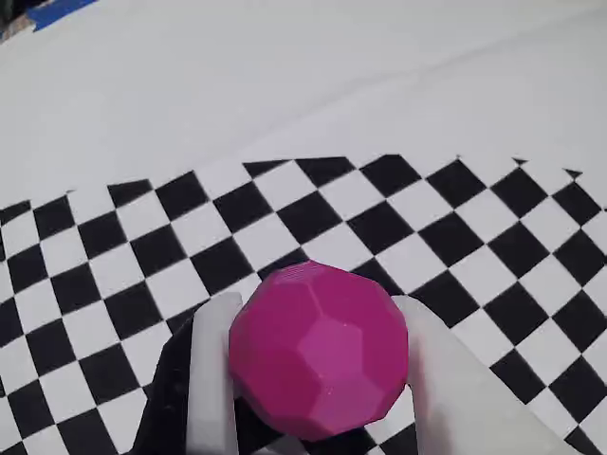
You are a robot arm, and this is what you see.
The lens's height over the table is 17 centimeters.
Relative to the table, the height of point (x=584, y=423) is 0 centimeters.
